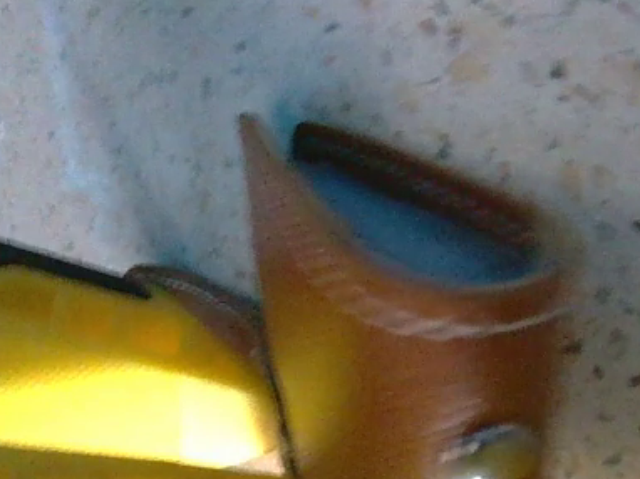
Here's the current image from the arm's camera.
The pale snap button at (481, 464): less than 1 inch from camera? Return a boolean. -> false
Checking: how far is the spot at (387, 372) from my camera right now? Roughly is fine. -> 3 inches
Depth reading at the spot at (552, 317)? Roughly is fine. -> 3 inches
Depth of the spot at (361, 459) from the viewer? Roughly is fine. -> 3 inches
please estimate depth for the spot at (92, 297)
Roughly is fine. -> 5 inches
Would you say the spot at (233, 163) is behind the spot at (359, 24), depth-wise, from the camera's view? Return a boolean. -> true
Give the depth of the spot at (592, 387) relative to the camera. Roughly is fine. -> 3 inches
